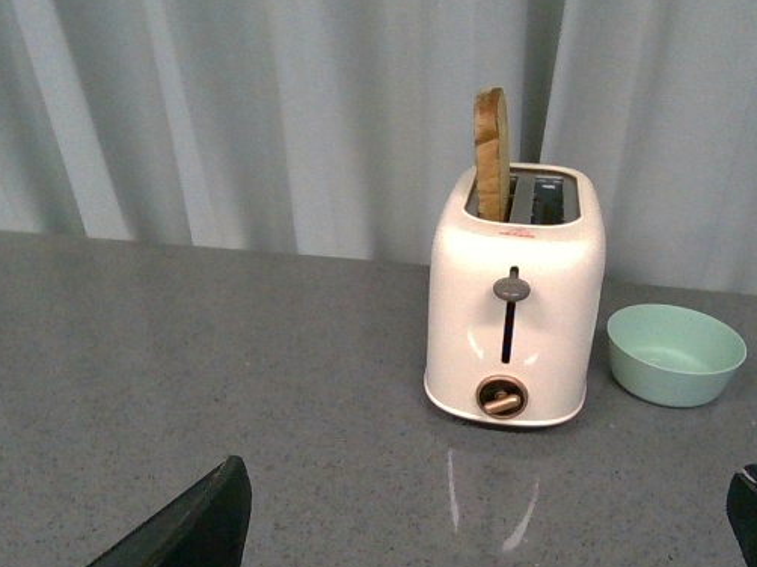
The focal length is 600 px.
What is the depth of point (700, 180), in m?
0.66
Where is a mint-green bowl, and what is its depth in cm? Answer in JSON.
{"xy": [674, 355], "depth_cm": 58.5}
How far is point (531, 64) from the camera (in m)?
0.63
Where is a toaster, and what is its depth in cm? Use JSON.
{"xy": [516, 282], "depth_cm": 39.2}
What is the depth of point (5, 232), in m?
0.86
